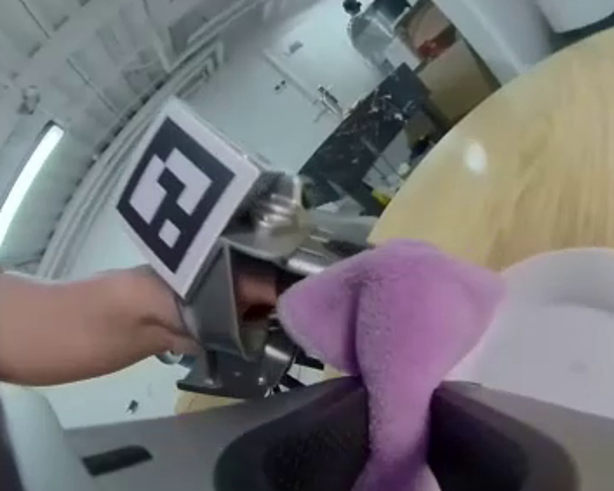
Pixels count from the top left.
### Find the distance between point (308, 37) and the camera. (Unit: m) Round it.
About 3.07 meters.

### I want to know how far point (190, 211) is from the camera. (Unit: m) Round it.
About 0.11 meters.

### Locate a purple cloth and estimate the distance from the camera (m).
(397, 331), 0.09 meters

